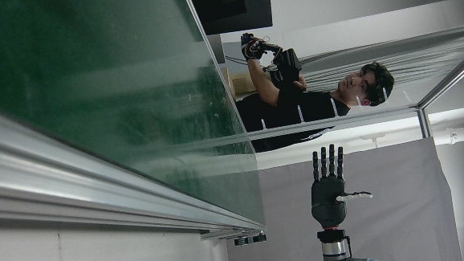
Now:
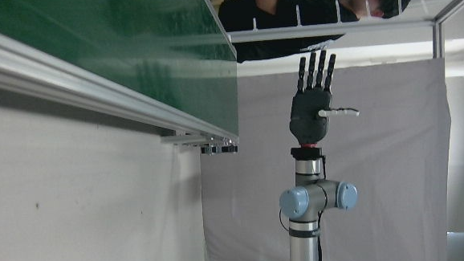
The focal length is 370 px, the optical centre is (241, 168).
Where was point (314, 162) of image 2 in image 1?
[339, 243]
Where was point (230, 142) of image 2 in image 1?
[261, 232]
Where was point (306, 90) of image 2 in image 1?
[321, 179]
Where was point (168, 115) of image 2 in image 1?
[241, 224]
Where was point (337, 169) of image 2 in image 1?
[357, 246]
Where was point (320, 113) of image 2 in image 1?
[338, 198]
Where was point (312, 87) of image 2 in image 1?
[327, 176]
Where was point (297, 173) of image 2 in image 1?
[325, 255]
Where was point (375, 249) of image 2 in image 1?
out of view
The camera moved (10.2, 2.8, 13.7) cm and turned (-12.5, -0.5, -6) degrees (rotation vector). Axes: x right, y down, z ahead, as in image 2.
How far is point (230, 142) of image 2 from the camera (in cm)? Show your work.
Match in image 1: (261, 232)
Lens distortion: small
With the camera's turn undone = (261, 232) rotated by (12.5, 0.5, 6) degrees = (261, 153)
Disparity in x = 261 - 230 = 31 px
Pixels from centre = 261 - 241 = 20 px
Depth = (focal length * move right - pixels from centre * move ahead) / disparity = (370 * 10.2 - 20 * 13.7) / 31 = (3774 - 274) / 31 = 3500 / 31 = 112.9 cm
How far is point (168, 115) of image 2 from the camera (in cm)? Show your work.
Match in image 1: (241, 224)
Lens distortion: small
With the camera's turn undone = (241, 224) rotated by (12.5, 0.5, 6) degrees = (243, 143)
Disparity in x = 243 - 168 = 75 px
Pixels from centre = 243 - 241 = 2 px
Depth = (focal length * move right - pixels from centre * move ahead) / disparity = (370 * 10.2 - 2 * 13.7) / 75 = (3774 - 27.4) / 75 = 3746.6 / 75 = 50.0 cm
